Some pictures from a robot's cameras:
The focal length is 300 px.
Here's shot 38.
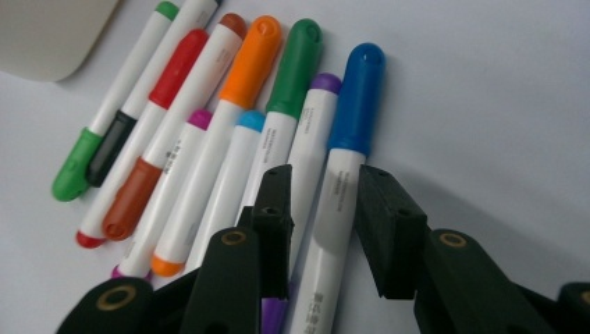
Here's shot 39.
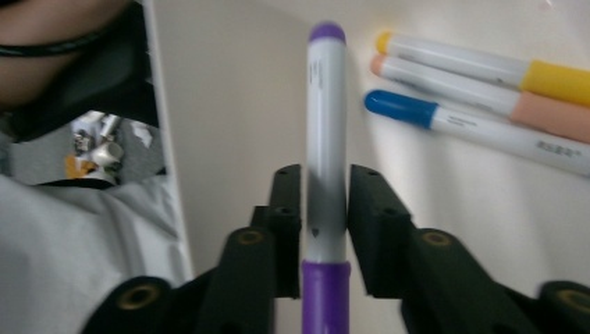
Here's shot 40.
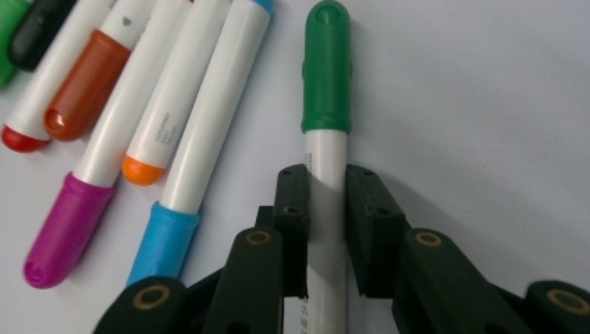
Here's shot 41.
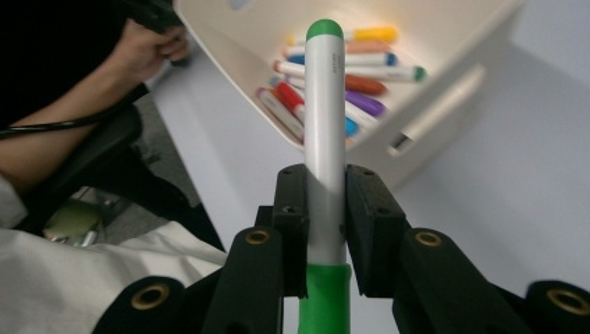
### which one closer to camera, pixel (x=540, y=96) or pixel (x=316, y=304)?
Pixel (x=316, y=304).

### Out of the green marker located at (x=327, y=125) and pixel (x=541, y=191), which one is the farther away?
Pixel (x=541, y=191).

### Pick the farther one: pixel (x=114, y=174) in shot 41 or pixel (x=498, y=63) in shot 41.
Pixel (x=114, y=174) in shot 41.

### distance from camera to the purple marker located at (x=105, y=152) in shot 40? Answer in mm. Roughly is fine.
Roughly 121 millimetres.

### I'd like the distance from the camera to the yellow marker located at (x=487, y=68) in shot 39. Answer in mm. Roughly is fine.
Roughly 170 millimetres.

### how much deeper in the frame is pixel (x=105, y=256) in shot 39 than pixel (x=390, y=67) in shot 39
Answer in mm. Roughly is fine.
Roughly 152 millimetres.

